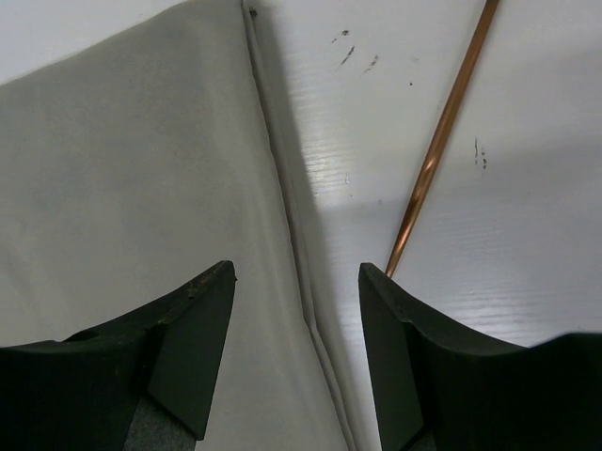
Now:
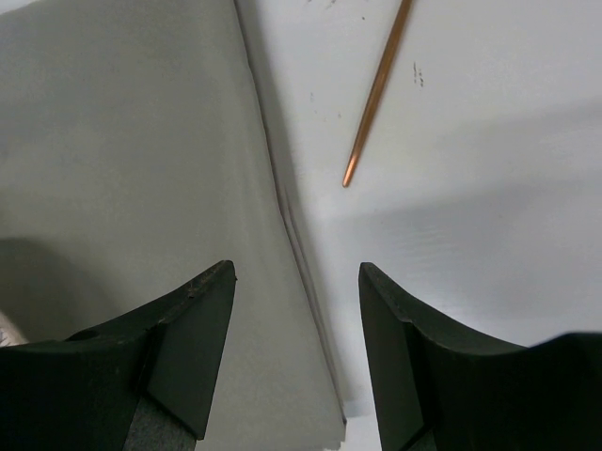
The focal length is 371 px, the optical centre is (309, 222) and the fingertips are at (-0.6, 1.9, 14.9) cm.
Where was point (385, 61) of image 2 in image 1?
[438, 138]
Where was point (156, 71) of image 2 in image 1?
[169, 149]
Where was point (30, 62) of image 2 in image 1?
[39, 136]
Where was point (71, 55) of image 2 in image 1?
[79, 129]
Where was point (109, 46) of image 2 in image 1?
[118, 120]
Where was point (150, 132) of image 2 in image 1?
[165, 211]
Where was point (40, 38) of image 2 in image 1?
[48, 110]
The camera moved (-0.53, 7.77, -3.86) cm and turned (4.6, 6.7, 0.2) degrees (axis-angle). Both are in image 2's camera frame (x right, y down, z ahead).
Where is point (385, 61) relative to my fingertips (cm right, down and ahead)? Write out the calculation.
Same point in image 1: (438, 138)
Lens distortion: small
With the camera's turn undone = (438, 138) rotated by (-4.6, -6.7, -0.2) degrees = (389, 171)
Disparity in y = 171 - 61 = 110 px
Pixels from centre = 171 - 222 = -51 px
Depth = (focal length × move down - pixels from centre × move ahead) / disparity = (371 × 7.77 - (-51) × (-3.86)) / 110 = (2882.67 - 196.86) / 110 = 2685.81 / 110 = 24.4 cm
Right of the camera = (x - centre x) × depth / focal length = (385 - 309) × 24.4 / 371 = 5.0 cm
Down from the camera = (y - centre y) × depth / focal length = (61 - 222) × 24.4 / 371 = -10.6 cm
Offset = (right, down, depth) - fingertips = (5.0, -10.6, 24.4) - (-0.6, 1.9, 14.9) = (5.6, -12.5, 9.5) cm
Between the fingers? no
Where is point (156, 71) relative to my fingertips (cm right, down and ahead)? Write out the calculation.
Same point in image 1: (169, 149)
Lens distortion: small
With the camera's turn undone = (169, 149) rotated by (-4.6, -6.7, -0.2) degrees = (119, 177)
Disparity in y = 177 - 71 = 106 px
Pixels from centre = 177 - 222 = -45 px
Depth = (focal length × move down - pixels from centre × move ahead) / disparity = (371 × 7.77 - (-45) × (-3.86)) / 106 = (2882.67 - 173.7) / 106 = 2708.97 / 106 = 25.6 cm
Right of the camera ≈ -10.7 cm
Down from the camera ≈ -10.6 cm
Offset = (right, down, depth) - fingertips = (-10.7, -10.6, 25.6) - (-0.6, 1.9, 14.9) = (-10.1, -12.5, 10.7) cm
Between the fingers? no
